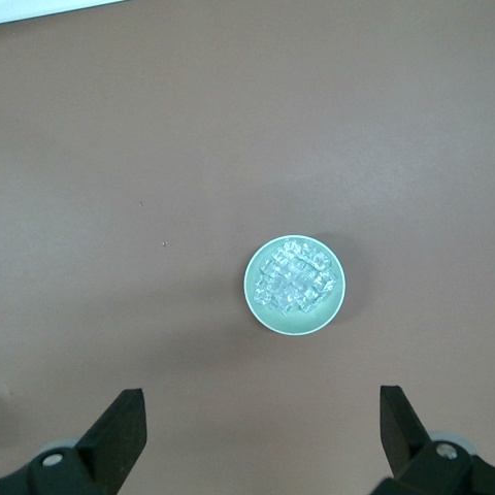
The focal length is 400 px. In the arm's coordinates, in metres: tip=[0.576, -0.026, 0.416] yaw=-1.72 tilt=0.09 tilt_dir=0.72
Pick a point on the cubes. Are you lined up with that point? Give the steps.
Cubes: at (294, 278)
Going straight down, the gripper lands at: (298, 276)
Offset right in the picture ~ -0.007 m
Offset up in the picture ~ -0.003 m
Picture right, in the arm's axes = (cos(yaw), sin(yaw)) = (cos(-1.72), sin(-1.72)) = (-0.149, -0.989)
Picture up, in the arm's axes = (-sin(yaw), cos(yaw)) = (0.989, -0.149)
Move = offset right * picture right + offset up * picture up = -0.007 * (-0.149, -0.989) + (-0.003) * (0.989, -0.149) = (-0.002, 0.007) m
New position = tip + move = (0.576, -0.026) + (-0.002, 0.007) = (0.574, -0.019) m
Distance to move = sqrt((-0.002)**2 + 0.007**2) = 0.007 m
Lined up (within 0.02 m)? 0.007 < 0.02, so yes
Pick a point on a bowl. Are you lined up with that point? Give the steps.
Bowl: at (262, 311)
Going straight down, the gripper lands at: (298, 276)
Offset right in the picture ~ -0.050 m
Offset up in the picture ~ -0.047 m
Picture right, in the arm's axes = (cos(yaw), sin(yaw)) = (cos(-1.72), sin(-1.72)) = (-0.149, -0.989)
Picture up, in the arm's axes = (-sin(yaw), cos(yaw)) = (0.989, -0.149)
Move = offset right * picture right + offset up * picture up = -0.050 * (-0.149, -0.989) + (-0.047) * (0.989, -0.149) = (-0.039, 0.056) m
New position = tip + move = (0.576, -0.026) + (-0.039, 0.056) = (0.537, 0.030) m
Distance to move = sqrt((-0.039)**2 + 0.056**2) = 0.068 m
Lined up (within 0.02 m)? 0.068 >= 0.02, so no
